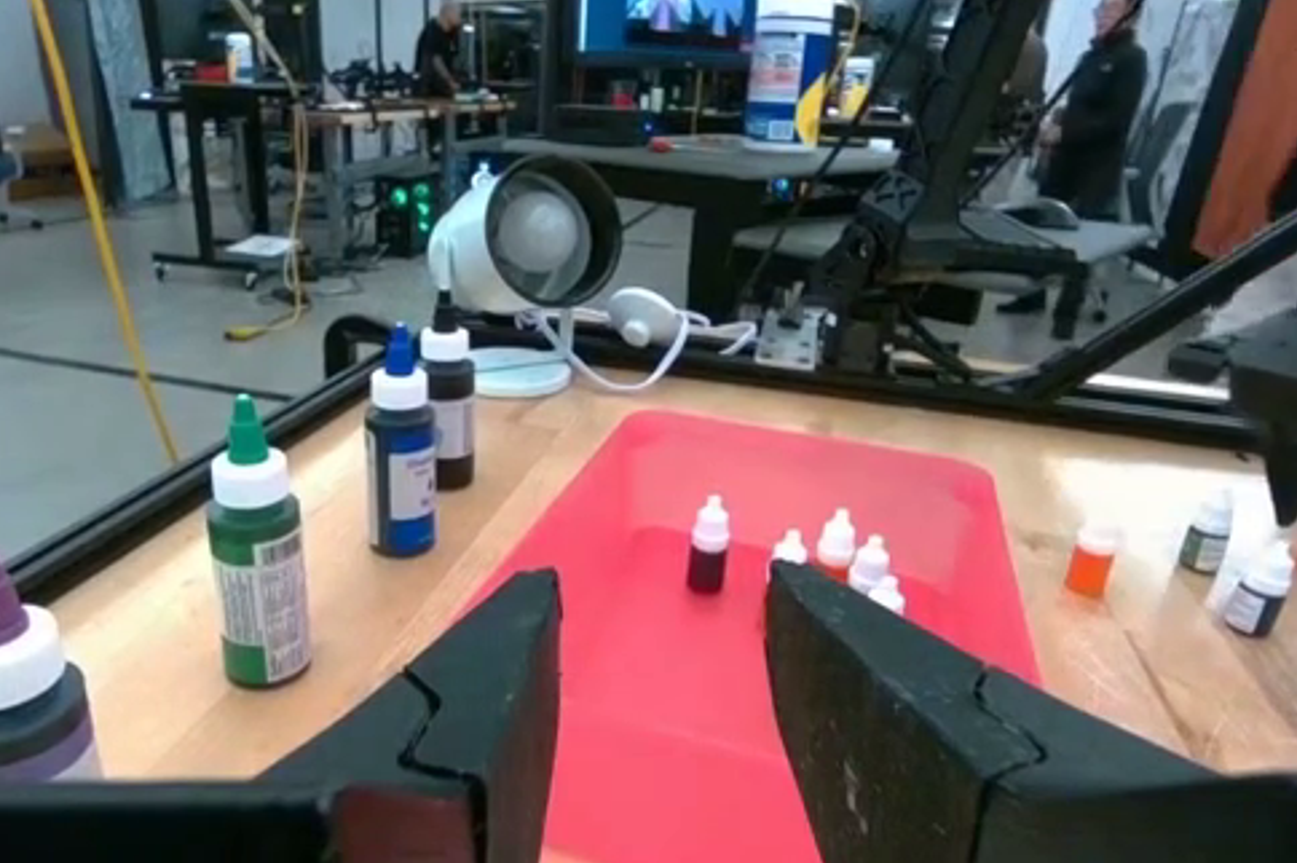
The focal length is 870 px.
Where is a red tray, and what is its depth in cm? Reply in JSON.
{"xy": [679, 810], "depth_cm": 26.3}
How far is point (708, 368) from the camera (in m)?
0.740
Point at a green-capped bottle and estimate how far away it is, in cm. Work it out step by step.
Location: (255, 507)
Edge pixels: (244, 394), (268, 686)
Apparent size = √((268 − 244)² + (686 − 394)²) = 293 px
True size ≈ 11.8 cm
Distance from the camera = focal length × true size ÷ apparent size = 870 × 11.8 ÷ 293 = 35.0 cm
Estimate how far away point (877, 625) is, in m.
0.084
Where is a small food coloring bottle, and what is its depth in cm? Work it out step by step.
Location: (708, 556)
Edge pixels: (703, 593), (714, 497)
Apparent size = √((714 − 703)² + (593 − 497)²) = 97 px
True size ≈ 4.8 cm
Distance from the camera = focal length × true size ÷ apparent size = 870 × 4.8 ÷ 97 = 43.1 cm
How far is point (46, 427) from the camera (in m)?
2.532
